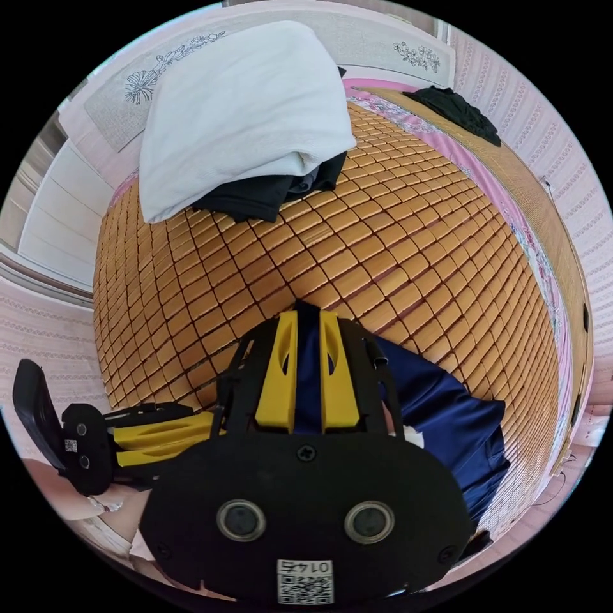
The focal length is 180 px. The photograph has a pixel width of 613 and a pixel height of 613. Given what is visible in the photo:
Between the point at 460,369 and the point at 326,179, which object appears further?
the point at 326,179

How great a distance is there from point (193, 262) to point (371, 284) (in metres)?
0.206

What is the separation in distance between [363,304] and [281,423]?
133mm

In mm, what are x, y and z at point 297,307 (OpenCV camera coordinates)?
(-10, -5, 168)

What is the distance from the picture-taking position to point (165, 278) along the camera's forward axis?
18.7cm

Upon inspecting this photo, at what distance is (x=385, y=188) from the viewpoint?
19.2cm

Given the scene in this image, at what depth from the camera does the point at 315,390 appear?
6.06 inches

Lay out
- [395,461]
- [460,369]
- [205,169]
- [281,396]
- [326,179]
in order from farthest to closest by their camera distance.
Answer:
[326,179] > [460,369] > [205,169] > [281,396] > [395,461]

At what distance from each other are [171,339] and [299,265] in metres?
0.169

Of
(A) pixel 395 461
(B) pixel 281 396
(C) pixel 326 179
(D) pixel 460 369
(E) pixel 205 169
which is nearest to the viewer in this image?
(A) pixel 395 461

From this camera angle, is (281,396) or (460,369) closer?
(281,396)

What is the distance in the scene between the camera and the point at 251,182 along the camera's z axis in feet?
0.495

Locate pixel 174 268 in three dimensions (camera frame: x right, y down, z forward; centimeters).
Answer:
(-17.2, -5.7, 18.9)

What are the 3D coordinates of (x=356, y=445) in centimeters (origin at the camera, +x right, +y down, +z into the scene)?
(1.5, 4.1, 4.5)

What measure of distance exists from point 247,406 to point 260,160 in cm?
17.3

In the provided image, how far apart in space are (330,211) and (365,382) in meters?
0.188

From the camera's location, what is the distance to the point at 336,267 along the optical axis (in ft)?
0.569

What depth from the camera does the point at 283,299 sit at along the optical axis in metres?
0.171

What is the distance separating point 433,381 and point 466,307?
94mm

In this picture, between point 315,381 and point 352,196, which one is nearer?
point 315,381

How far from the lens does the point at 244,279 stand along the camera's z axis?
178mm

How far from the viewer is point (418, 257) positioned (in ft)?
0.558

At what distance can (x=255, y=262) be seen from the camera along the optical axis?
0.181m
